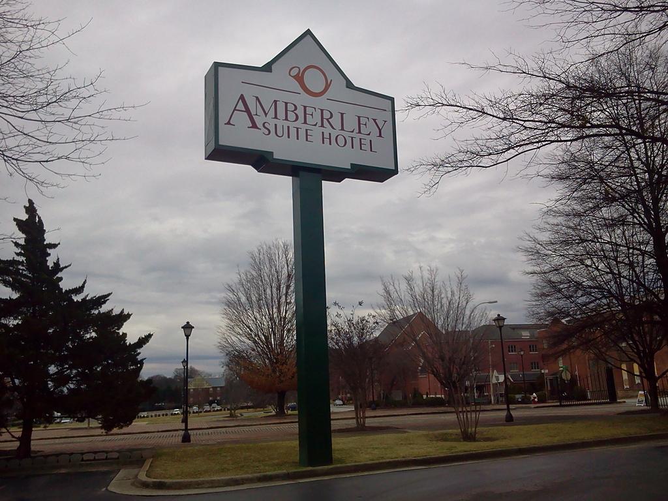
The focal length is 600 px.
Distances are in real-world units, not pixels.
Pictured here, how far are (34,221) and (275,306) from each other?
2442cm

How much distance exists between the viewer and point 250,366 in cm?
4078

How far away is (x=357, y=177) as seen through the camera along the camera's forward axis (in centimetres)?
1559

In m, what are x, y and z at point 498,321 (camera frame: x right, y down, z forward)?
(8.08, 3.52, 29.48)

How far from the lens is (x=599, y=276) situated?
25.0m

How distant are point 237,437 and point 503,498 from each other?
1777cm

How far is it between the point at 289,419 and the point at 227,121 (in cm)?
2709

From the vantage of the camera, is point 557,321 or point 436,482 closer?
point 436,482

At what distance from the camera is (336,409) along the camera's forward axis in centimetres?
5272

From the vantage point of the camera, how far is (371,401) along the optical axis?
2215 inches

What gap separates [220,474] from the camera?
11898 mm

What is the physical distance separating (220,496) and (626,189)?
790cm

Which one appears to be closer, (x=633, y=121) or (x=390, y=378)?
(x=633, y=121)

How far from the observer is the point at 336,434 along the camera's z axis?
22891 mm

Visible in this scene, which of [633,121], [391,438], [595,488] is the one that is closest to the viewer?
[633,121]

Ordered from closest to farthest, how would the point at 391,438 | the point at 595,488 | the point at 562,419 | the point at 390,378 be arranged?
1. the point at 595,488
2. the point at 391,438
3. the point at 562,419
4. the point at 390,378

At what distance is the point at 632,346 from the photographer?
28.7 meters

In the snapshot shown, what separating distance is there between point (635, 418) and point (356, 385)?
1058 cm

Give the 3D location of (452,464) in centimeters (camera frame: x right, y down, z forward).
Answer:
(250, 453, 1266)

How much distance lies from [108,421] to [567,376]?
51.0 metres

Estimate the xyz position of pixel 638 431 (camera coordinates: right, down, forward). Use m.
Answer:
(8.63, 5.12, 16.94)

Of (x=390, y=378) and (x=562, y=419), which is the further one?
(x=390, y=378)

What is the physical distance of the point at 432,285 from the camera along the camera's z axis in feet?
98.7
